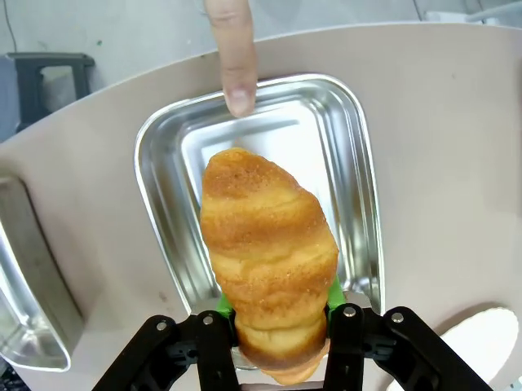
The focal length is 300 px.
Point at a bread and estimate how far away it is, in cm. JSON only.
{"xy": [271, 243], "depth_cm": 10.2}
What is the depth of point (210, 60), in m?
0.189
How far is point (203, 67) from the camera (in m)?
0.190
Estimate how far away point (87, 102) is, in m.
0.191
